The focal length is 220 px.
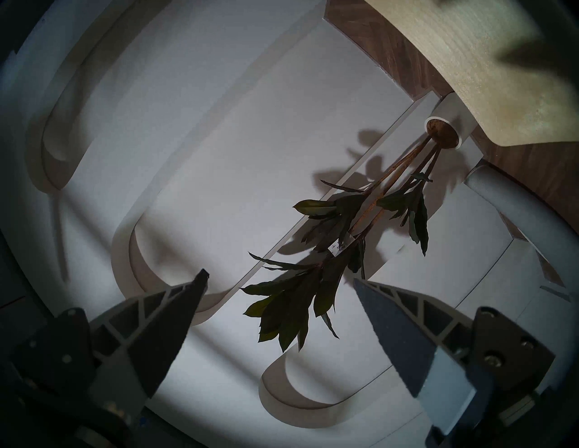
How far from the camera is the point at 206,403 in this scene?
1.377m

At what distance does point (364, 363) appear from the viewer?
1478 mm

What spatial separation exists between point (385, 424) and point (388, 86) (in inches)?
96.66

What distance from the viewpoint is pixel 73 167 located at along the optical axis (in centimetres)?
137.9

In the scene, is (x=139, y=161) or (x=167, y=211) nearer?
(x=139, y=161)

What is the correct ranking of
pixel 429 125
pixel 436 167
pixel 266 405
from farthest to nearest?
1. pixel 266 405
2. pixel 436 167
3. pixel 429 125

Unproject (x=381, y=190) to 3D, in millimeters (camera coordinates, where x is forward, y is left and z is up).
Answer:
(1094, -493, 162)

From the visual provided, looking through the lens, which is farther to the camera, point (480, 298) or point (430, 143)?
point (480, 298)

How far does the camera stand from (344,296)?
140.1cm

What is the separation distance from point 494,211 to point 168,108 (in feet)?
7.236

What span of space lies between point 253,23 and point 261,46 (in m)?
0.159

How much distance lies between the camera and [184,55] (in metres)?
1.080

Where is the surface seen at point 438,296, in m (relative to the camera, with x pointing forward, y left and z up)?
(1.415, -1.083, -0.526)

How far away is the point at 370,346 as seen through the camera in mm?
1459

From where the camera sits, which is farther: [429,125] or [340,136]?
[340,136]

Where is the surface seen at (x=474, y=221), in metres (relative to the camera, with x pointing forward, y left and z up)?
(1.333, -1.300, 0.002)

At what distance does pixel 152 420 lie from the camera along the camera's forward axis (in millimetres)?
1422

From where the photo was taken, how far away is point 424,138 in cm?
111.0

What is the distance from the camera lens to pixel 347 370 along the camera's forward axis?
1488 millimetres

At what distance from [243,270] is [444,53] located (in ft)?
4.692

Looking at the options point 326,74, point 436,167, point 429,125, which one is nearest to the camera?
point 429,125

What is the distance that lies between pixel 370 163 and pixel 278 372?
1524 mm

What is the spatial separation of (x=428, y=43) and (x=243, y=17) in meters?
1.333
